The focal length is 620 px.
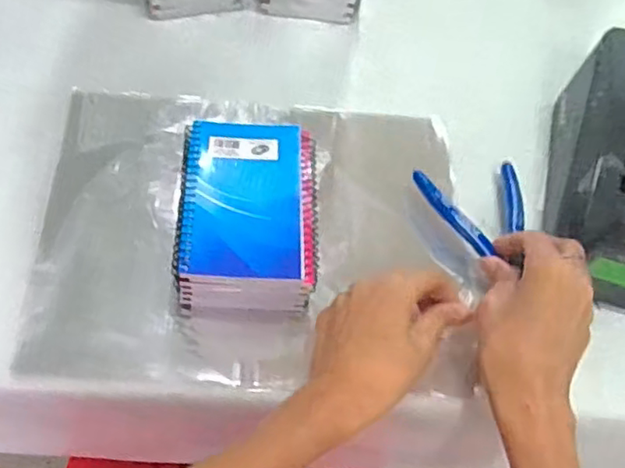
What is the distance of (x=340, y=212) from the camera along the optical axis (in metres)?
0.52

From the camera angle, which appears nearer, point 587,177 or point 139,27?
point 587,177

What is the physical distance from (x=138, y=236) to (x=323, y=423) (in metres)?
0.20

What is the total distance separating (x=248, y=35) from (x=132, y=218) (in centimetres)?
23.1

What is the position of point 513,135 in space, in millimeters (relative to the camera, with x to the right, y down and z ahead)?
(172, -85, 568)

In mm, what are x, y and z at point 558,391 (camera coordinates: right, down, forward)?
(145, 94, 385)

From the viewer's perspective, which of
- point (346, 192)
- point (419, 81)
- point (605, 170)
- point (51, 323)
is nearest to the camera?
point (51, 323)

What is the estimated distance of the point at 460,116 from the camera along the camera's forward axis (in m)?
0.57

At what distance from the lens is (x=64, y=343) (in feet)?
1.37

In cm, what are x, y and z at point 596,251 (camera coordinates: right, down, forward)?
(19.2, 1.3, 45.1)

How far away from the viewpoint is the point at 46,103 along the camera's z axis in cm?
50.8

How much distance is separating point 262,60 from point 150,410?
0.33 m

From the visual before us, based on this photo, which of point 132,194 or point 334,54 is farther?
point 334,54

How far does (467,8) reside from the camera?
64.7cm

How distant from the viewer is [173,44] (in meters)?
0.57

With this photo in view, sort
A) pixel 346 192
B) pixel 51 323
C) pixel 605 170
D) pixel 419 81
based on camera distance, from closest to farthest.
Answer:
pixel 51 323 → pixel 605 170 → pixel 346 192 → pixel 419 81

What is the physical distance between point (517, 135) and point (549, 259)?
183mm

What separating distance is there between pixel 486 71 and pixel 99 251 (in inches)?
15.39

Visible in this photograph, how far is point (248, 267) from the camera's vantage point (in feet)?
1.35

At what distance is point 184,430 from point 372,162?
0.882 feet

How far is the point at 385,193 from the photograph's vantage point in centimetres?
53.2

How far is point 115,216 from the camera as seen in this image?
1.527 feet

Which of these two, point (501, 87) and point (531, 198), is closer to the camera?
point (531, 198)
